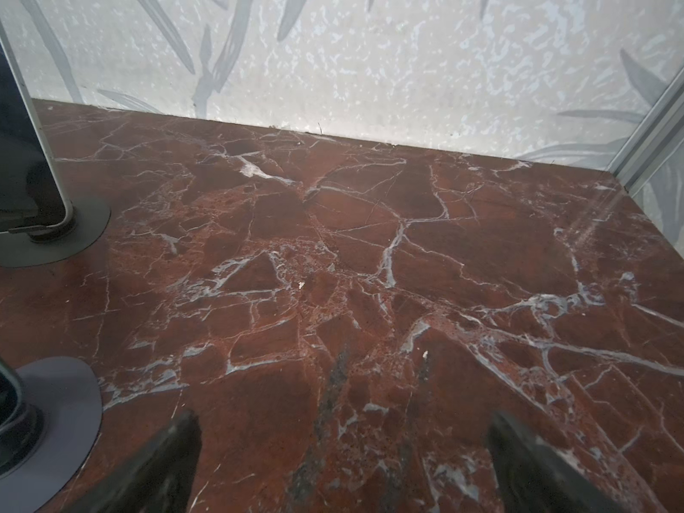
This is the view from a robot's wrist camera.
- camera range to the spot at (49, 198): 199 mm
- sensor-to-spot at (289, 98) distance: 412 mm
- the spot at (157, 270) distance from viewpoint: 228 mm
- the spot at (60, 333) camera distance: 190 mm
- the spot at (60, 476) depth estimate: 141 mm
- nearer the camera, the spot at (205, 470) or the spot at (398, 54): The spot at (205, 470)
